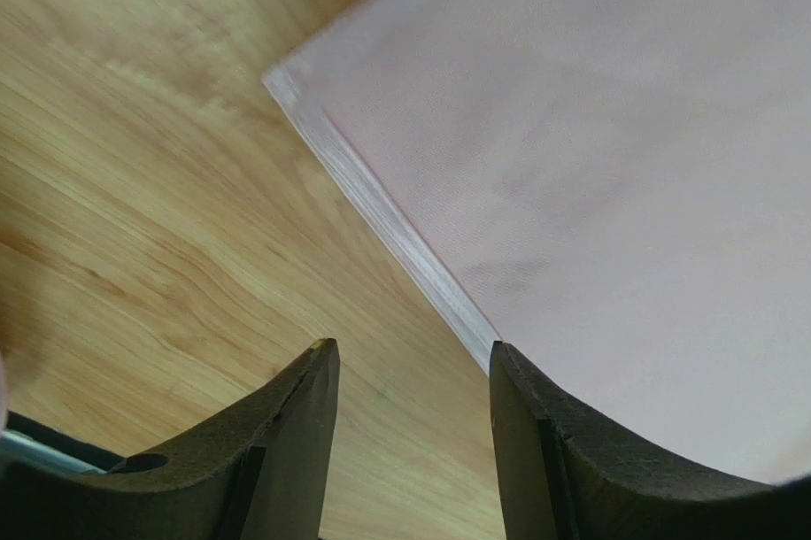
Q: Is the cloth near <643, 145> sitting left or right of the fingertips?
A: Right.
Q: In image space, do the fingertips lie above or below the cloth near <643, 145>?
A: Below.
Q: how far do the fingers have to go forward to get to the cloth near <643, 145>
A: 69 mm.
